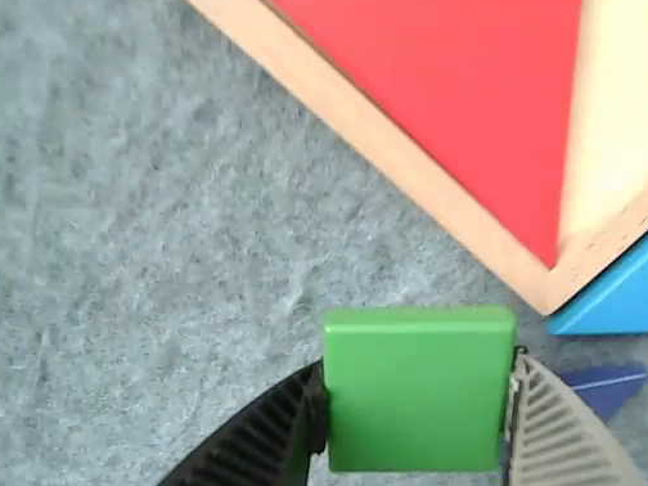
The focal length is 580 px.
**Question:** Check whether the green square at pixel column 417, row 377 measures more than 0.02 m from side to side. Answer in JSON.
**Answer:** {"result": true}

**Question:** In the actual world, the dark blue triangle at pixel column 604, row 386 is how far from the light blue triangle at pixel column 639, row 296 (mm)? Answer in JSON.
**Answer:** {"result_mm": 27}

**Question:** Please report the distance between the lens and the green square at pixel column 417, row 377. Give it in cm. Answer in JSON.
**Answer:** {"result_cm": 11.8}

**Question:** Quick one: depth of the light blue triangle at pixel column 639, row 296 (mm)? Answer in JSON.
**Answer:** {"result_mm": 149}

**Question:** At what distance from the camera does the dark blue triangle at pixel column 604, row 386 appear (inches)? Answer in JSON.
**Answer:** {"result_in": 6.3}

